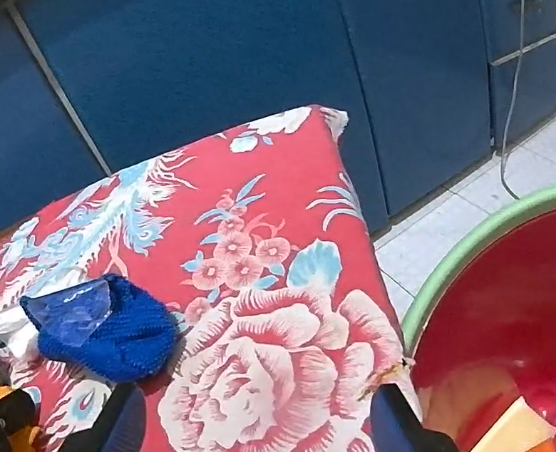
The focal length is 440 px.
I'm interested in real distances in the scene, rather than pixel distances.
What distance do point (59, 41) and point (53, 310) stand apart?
45.7cm

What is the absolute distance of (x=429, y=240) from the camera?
3.098 ft

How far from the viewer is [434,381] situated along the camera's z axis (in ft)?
0.826

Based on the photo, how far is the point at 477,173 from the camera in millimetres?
1054

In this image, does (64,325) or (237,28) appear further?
(237,28)

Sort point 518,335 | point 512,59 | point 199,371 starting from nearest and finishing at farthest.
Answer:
point 199,371 < point 518,335 < point 512,59

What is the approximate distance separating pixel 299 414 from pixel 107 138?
1.802ft

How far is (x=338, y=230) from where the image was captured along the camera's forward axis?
23.3 centimetres

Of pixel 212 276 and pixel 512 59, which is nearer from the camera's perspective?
pixel 212 276

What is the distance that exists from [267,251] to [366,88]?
24.82 inches

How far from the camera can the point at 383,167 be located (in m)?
0.894

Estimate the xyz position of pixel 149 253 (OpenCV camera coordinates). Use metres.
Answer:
(-0.083, 0.017, 0.276)

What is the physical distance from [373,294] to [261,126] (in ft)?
0.675

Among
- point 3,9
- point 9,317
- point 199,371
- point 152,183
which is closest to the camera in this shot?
point 199,371

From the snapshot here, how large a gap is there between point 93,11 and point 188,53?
0.156 metres

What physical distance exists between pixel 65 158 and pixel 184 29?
0.253 metres

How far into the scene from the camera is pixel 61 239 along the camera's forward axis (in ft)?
1.108

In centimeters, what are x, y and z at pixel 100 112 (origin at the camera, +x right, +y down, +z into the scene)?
(-25.0, -16.8, 57.9)

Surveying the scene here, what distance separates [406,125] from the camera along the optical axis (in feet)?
2.860

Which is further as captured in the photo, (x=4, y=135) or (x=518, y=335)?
(x=4, y=135)

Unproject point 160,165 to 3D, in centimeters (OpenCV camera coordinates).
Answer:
(-10.0, -5.4, 36.7)

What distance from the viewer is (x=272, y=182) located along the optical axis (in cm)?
28.9

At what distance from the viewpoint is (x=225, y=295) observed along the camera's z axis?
8.82 inches
